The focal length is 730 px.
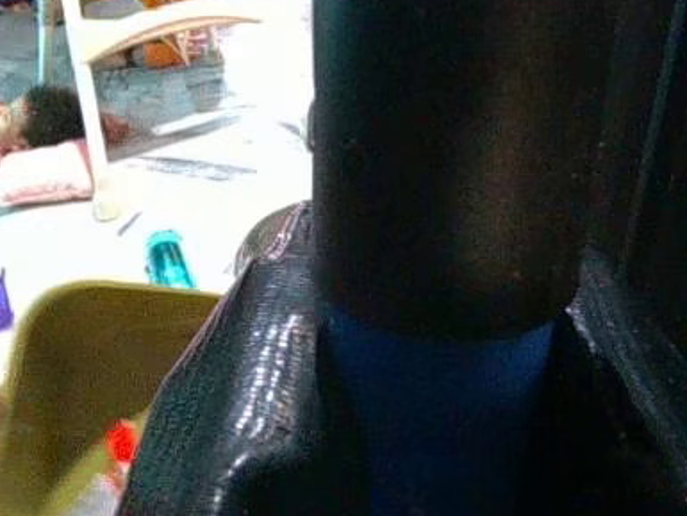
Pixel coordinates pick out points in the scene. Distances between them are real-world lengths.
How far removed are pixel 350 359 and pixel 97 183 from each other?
1586 mm

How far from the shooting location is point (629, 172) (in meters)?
0.71

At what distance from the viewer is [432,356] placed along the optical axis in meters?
0.06

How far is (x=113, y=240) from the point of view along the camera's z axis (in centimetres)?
149.0

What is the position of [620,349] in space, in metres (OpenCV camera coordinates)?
(0.024, 0.008, 0.064)

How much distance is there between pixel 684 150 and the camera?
2.284ft

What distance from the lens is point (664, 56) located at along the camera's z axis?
0.63 m

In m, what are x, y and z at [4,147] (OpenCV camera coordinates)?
(-0.781, -0.255, 1.646)

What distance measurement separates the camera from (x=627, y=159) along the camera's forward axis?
698mm

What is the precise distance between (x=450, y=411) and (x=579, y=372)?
0.01 m

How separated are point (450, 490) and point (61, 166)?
1652 millimetres

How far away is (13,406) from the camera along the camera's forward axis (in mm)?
473

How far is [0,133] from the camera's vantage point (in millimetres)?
1636

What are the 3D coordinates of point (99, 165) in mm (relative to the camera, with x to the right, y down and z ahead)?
(-528, -201, 1550)

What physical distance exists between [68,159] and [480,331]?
5.458 feet

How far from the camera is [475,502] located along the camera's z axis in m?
0.07

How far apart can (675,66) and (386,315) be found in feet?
2.19

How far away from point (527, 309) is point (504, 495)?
0.02m
